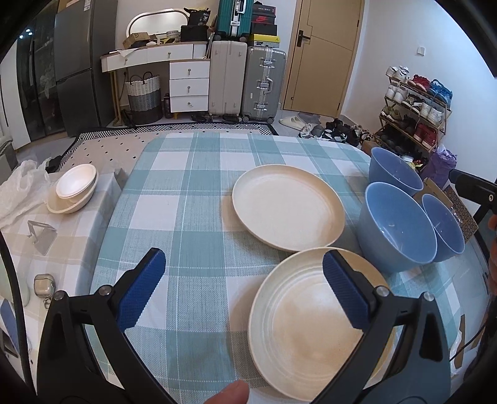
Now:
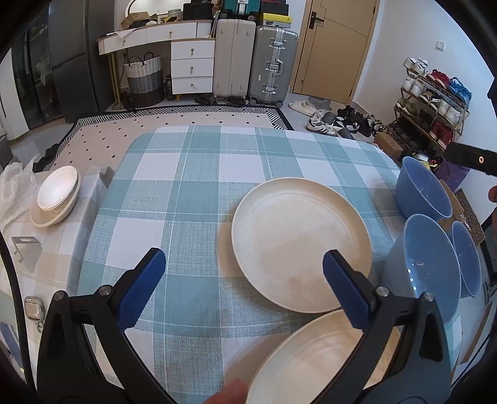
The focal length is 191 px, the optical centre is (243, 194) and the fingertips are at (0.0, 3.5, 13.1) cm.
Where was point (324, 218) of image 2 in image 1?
[305, 194]
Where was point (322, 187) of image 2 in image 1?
[301, 171]
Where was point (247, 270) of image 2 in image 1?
[246, 222]
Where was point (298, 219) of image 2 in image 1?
[284, 193]
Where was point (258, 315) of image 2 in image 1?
[255, 259]
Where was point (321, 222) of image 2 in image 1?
[302, 196]
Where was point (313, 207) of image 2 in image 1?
[296, 186]
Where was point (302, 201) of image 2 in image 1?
[287, 182]
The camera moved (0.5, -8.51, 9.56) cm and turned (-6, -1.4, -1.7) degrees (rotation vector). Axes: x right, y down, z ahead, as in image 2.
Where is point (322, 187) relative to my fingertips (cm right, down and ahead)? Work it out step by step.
Same point in image 1: (301, 171)
Lens distortion: small
Without the rotation = (301, 171) rotated by (6, 1.4, 1.7) degrees = (308, 152)
Parallax in y = 152 − 187 = -35 px
Pixels from centre = 152 − 194 = -42 px
Depth = (focal length × move down − pixels from centre × move ahead) ÷ parallax = (191 × (-8.51) − (-42) × 9.56) ÷ (-35) = (-1625.41 − (-401.52)) ÷ (-35) = -1223.89 ÷ (-35) = 35.0 cm
Right of the camera ≈ 15.4 cm
Down from the camera ≈ -1.3 cm
Offset = (right, down, depth) − fingertips = (15.4, -1.3, 35.0) − (0.0, 3.5, 13.1) = (15.4, -4.8, 21.9) cm
Is that point where the fingertips would close? no
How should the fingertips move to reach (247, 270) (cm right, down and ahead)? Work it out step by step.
Same point in image 1: (246, 222)
Lens distortion: small
Without the rotation = (246, 222) rotated by (6, 1.4, 1.7) degrees = (250, 202)
Parallax in y = 202 − 270 = -68 px
Pixels from centre = 202 − 194 = 8 px
Depth = (focal length × move down − pixels from centre × move ahead) ÷ parallax = (191 × (-8.51) − 8 × 9.56) ÷ (-68) = (-1625.41 − 76.48) ÷ (-68) = -1701.89 ÷ (-68) = 25.0 cm
Right of the camera ≈ 0.6 cm
Down from the camera ≈ 10.6 cm
Offset = (right, down, depth) − fingertips = (0.6, 10.6, 25.0) − (0.0, 3.5, 13.1) = (0.6, 7.1, 11.9) cm
Is that point where the fingertips would close? no
